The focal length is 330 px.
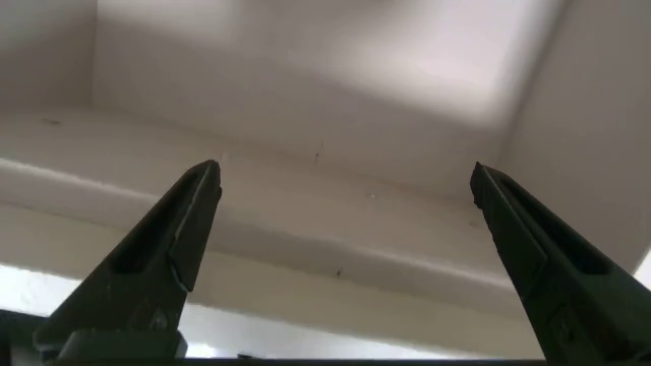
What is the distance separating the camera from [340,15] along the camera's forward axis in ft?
0.684

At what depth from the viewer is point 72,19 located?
0.202 m

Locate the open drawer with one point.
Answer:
(305,132)

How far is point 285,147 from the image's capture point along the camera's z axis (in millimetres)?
241
